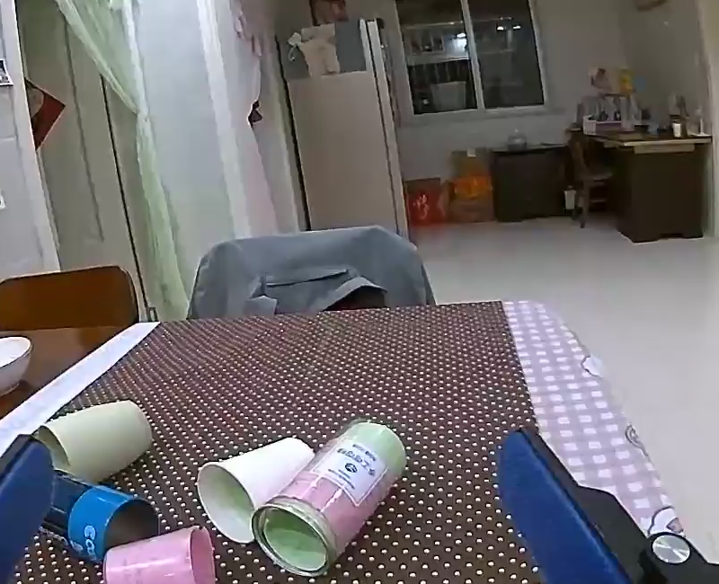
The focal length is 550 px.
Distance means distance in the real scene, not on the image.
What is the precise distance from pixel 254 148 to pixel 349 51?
1412 millimetres

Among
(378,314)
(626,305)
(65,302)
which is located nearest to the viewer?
(378,314)

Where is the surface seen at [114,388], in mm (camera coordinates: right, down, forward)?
(-336, 137, 712)

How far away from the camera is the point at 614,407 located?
537mm

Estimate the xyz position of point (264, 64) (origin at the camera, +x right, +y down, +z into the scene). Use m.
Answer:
(-0.567, -1.443, 3.282)

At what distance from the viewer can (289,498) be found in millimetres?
365

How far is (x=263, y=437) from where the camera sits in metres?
0.567

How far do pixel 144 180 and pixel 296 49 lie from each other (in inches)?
73.44

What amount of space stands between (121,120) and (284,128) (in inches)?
59.20

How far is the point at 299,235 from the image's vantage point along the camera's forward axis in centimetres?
118.0

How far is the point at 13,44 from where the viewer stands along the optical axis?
4.696 ft

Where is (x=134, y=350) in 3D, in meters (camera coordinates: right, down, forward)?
(-0.361, 0.097, 0.846)

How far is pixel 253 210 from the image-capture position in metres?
2.671

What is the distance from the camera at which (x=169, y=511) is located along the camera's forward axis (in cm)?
44.9

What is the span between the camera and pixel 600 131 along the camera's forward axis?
14.115 ft

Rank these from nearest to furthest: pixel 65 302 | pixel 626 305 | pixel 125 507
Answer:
pixel 125 507
pixel 65 302
pixel 626 305

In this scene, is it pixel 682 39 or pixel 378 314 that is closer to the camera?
pixel 378 314

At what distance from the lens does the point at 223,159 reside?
2.453 m

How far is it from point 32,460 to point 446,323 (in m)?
0.745

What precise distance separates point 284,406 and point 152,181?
2071 millimetres

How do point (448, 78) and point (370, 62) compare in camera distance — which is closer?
point (370, 62)

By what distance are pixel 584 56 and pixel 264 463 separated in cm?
512.2

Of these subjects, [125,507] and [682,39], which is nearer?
[125,507]
